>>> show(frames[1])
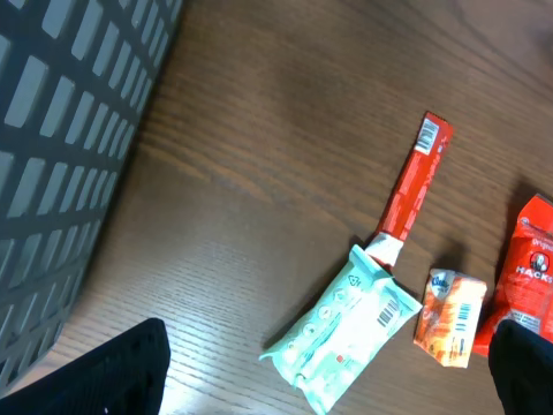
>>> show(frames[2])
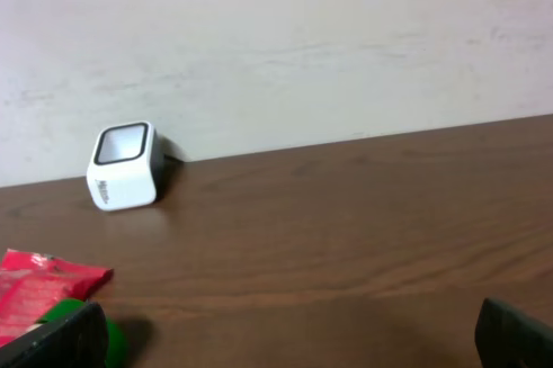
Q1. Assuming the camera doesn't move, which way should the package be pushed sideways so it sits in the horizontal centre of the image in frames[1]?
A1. Left.

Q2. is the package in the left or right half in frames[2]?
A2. Left.

